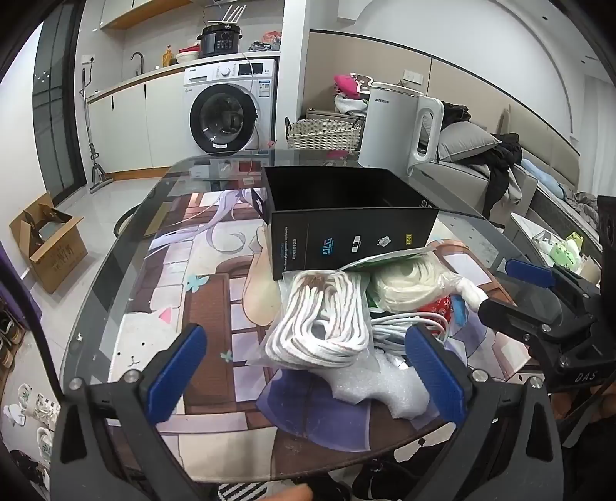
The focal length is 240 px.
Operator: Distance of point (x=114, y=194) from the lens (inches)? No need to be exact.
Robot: 55 inches
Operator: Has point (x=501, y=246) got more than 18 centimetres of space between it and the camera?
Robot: yep
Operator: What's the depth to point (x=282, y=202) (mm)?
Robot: 299 millimetres
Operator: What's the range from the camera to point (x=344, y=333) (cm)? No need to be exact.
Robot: 13 centimetres
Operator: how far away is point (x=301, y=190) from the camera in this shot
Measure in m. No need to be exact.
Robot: 0.30 metres
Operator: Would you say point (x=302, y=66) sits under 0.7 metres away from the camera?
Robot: nope
